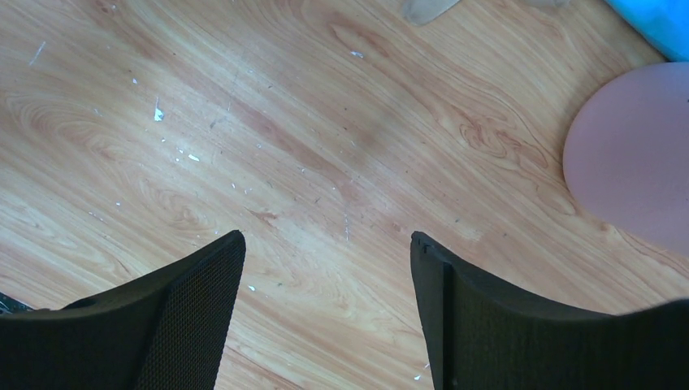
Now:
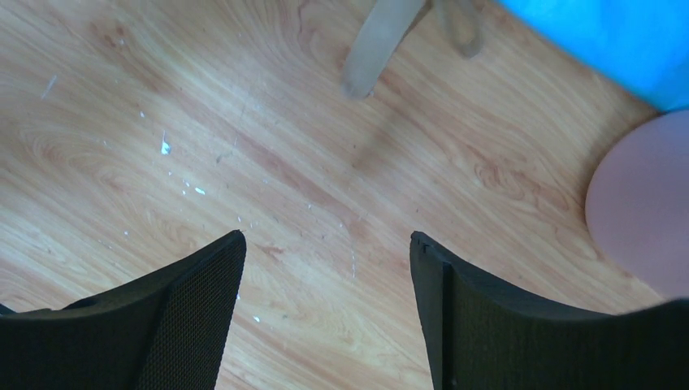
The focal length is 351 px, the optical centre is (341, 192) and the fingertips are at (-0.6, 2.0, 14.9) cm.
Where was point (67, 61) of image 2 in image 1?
[57, 27]
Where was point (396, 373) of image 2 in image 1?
[390, 337]
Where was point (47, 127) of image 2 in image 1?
[35, 95]
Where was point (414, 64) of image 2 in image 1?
[400, 27]
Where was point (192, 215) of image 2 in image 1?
[185, 183]
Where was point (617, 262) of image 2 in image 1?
[594, 217]
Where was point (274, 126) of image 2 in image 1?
[267, 90]
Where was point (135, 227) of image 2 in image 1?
[127, 198]
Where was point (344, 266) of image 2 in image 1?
[338, 230]
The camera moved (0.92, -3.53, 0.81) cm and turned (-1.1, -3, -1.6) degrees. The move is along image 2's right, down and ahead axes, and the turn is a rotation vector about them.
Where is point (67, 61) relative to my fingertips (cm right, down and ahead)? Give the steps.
In image 1: (57, 27)
Lens distortion: small
Corrected for the turn = (57, 27) rotated by (1.1, 3, 1.6) degrees = (88, 18)
Parallax in y = 18 − 61 = -43 px
Pixels from centre = 18 − 192 = -174 px
Depth = (focal length × move down − pixels from centre × move ahead) / parallax = (351 × (-3.53) − (-174) × 0.81) / (-43) = (-1239.03 − (-140.94)) / (-43) = -1098.09 / (-43) = 25.5 cm
Right of the camera ≈ -20.2 cm
Down from the camera ≈ -9.7 cm
Offset = (right, down, depth) − fingertips = (-20.2, -9.7, 25.5) − (-0.6, 2.0, 14.9) = (-19.6, -11.7, 10.6) cm
Between the fingers? no
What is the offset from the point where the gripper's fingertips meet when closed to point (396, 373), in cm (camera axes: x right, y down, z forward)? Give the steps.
In image 1: (390, 337)
Lens distortion: small
Corrected for the turn = (390, 337) rotated by (1.1, 3, 1.6) degrees = (404, 332)
Parallax in y = 332 − 373 = -41 px
Pixels from centre = 332 − 192 = 140 px
Depth = (focal length × move down − pixels from centre × move ahead) / parallax = (351 × (-3.53) − 140 × 0.81) / (-41) = (-1239.03 − 113.4) / (-41) = -1352.43 / (-41) = 33.0 cm
Right of the camera = (x − centre x) × depth / focal length = (396 − 341) × 33.0 / 351 = 5.2 cm
Down from the camera = (y − centre y) × depth / focal length = (373 − 192) × 33.0 / 351 = 17.0 cm
Offset = (right, down, depth) − fingertips = (5.2, 17.0, 33.0) − (-0.6, 2.0, 14.9) = (5.8, 15.0, 18.1) cm
Between the fingers? no
